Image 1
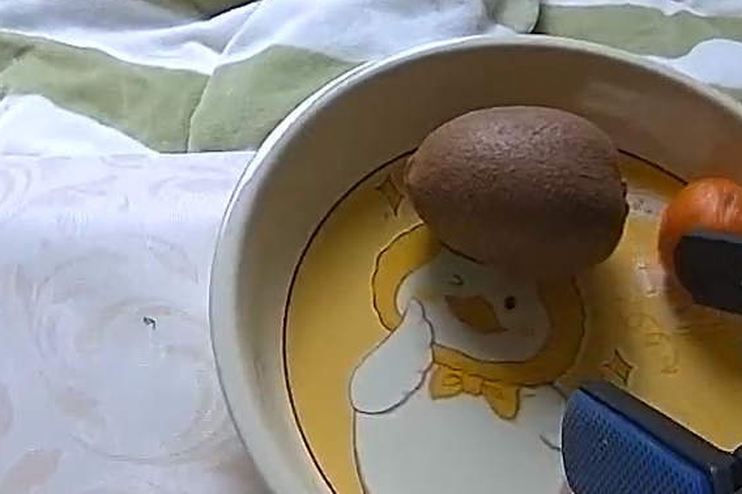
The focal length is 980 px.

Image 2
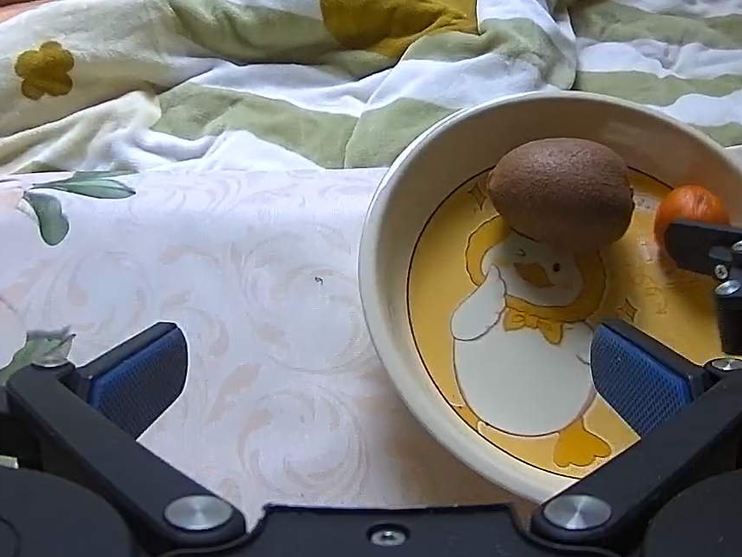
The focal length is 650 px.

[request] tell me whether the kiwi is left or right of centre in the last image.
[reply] right
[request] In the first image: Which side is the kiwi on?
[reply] right
